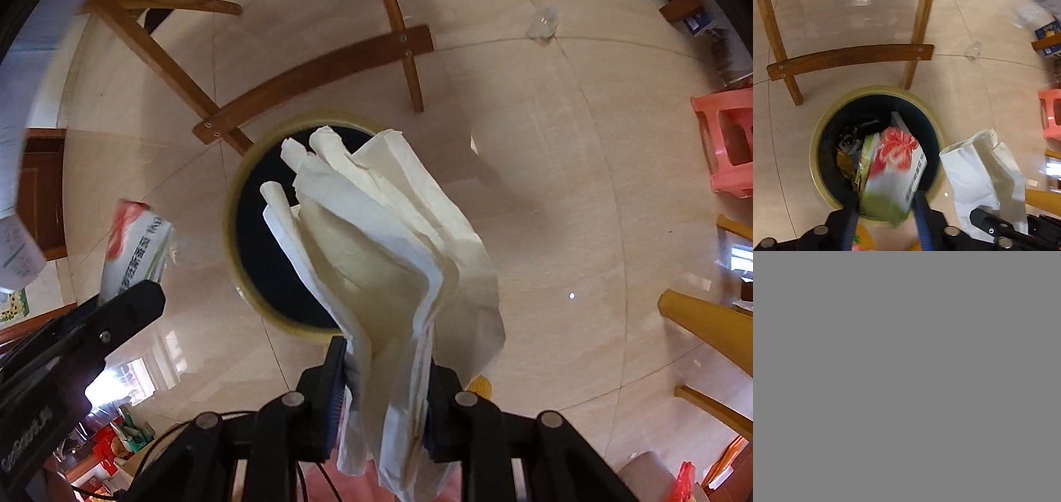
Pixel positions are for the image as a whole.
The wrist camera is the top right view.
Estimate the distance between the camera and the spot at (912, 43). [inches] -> The spot at (912, 43) sits about 17.3in away.
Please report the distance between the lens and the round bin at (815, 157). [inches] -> Approximately 10.3in.
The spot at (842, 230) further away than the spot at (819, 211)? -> No
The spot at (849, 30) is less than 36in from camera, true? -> Yes
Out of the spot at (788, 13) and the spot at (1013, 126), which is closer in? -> The spot at (788, 13), it seems.
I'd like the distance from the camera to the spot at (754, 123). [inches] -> It's about 16.9in away.
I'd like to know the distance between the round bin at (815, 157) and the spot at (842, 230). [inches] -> Estimated: 8.6in.
